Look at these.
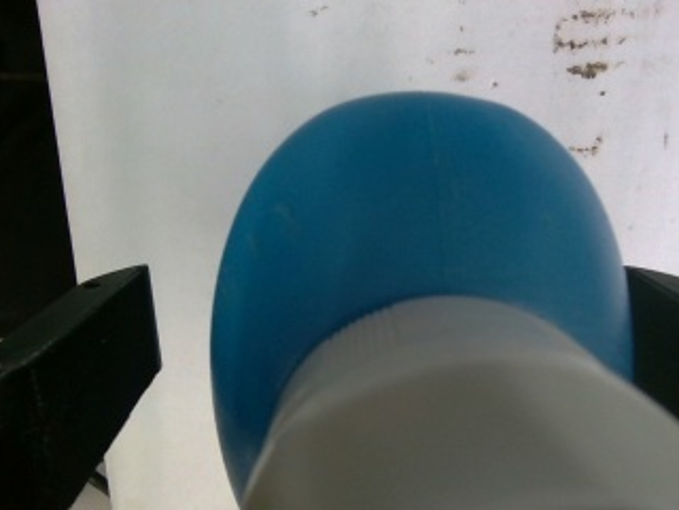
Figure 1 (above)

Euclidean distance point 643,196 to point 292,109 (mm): 163
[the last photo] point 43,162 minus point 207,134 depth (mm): 75
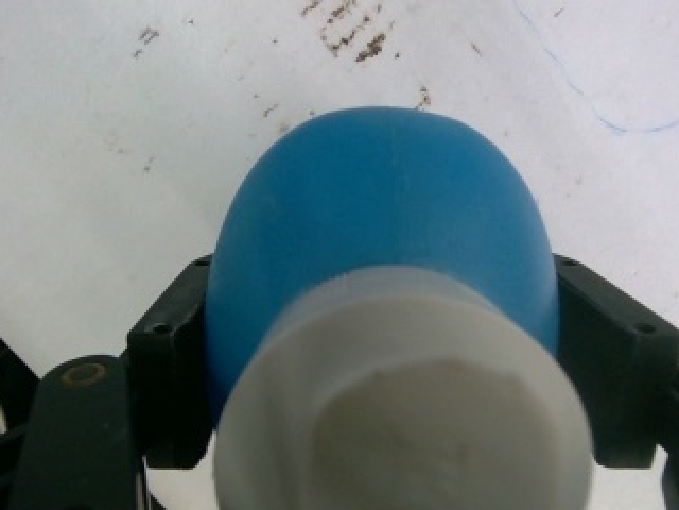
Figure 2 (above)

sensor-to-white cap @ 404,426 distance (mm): 48
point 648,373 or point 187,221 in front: point 648,373
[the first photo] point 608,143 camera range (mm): 203
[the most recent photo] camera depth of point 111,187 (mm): 221
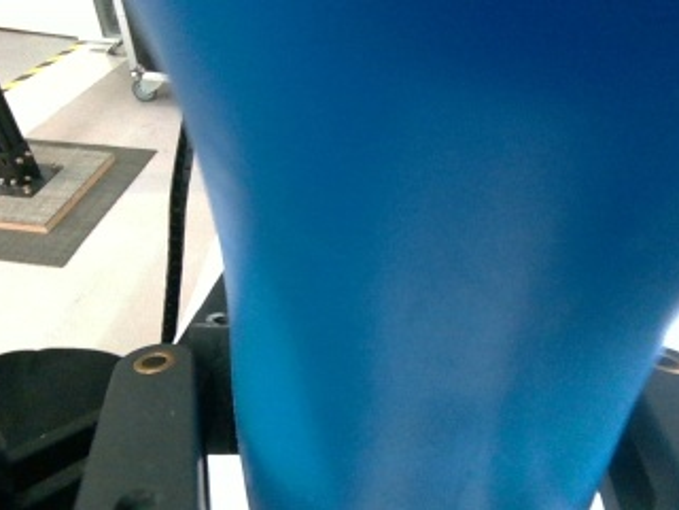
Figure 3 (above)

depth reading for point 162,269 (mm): 1174
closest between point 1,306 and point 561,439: point 561,439
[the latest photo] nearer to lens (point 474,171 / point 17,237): point 474,171
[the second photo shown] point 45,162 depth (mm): 219
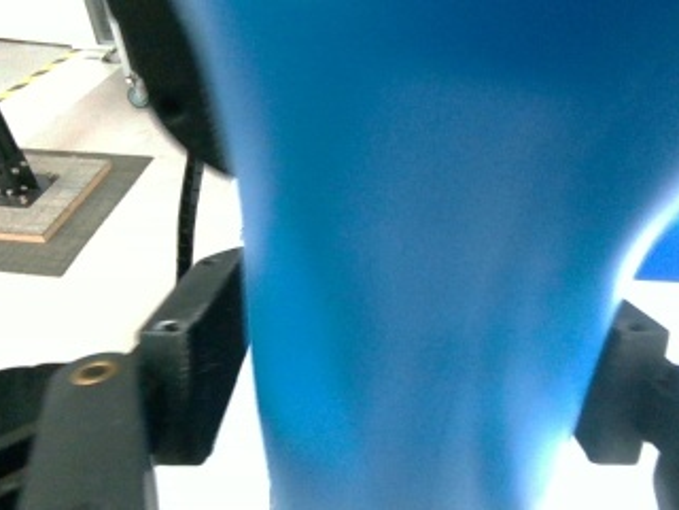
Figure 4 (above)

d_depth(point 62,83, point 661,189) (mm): 2013
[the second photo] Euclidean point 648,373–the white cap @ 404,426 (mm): 49
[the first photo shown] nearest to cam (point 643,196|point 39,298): point 643,196
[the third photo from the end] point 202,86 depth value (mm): 212
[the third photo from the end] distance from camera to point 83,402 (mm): 64
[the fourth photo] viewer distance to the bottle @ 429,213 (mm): 61
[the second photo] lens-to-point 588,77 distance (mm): 209
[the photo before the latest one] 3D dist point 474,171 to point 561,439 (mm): 43
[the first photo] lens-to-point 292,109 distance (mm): 204
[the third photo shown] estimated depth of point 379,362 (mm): 58
